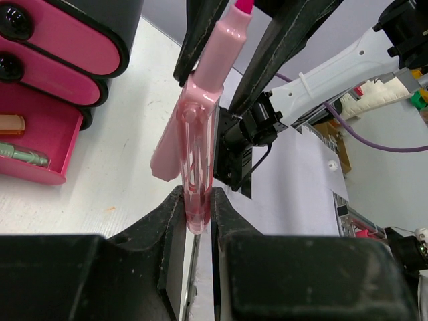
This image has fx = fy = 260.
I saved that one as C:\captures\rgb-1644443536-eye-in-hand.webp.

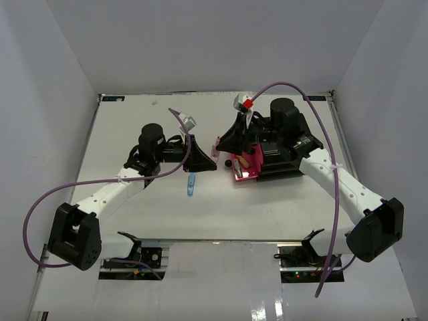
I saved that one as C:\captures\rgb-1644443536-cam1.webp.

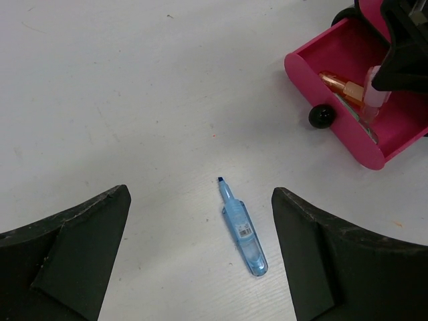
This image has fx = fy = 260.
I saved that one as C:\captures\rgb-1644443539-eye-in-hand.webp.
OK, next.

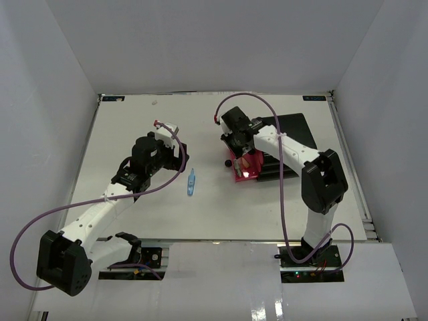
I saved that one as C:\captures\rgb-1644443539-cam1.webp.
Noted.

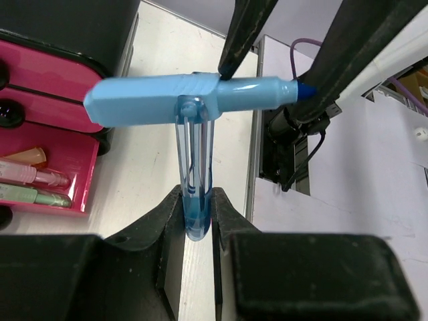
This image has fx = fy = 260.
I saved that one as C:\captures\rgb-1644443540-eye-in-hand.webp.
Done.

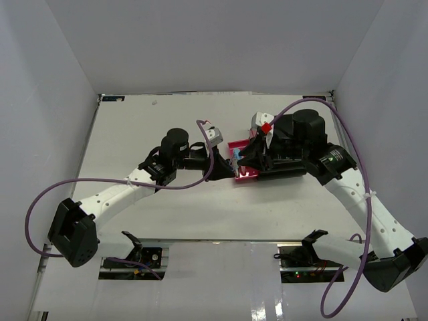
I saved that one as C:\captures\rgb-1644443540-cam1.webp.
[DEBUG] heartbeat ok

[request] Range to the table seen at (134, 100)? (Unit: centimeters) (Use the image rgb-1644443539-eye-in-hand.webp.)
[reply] 34.1 centimetres
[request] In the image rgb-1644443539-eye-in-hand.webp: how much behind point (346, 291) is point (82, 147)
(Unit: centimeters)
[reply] 25.3 centimetres
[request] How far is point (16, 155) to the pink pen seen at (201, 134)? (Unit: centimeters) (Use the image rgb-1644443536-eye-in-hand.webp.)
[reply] 29.8 centimetres
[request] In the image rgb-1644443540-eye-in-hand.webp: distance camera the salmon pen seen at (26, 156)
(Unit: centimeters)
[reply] 30.9 centimetres
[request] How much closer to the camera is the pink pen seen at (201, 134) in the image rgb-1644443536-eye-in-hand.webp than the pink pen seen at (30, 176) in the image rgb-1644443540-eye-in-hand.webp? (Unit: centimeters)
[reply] 20.8 centimetres
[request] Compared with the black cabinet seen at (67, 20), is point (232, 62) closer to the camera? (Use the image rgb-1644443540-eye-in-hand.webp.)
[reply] Yes
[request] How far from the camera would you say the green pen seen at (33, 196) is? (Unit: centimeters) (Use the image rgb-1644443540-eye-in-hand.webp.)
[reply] 29.7 centimetres
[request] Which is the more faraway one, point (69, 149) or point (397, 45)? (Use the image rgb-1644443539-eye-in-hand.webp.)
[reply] Point (69, 149)
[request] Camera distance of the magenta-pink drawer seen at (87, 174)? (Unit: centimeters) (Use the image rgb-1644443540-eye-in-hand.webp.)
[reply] 33.9 centimetres
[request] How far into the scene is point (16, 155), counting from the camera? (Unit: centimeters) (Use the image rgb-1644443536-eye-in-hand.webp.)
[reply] 29.5 centimetres
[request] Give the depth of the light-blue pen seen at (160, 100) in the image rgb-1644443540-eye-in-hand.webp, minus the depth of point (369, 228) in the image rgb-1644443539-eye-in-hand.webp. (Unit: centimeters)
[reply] -22.8 centimetres
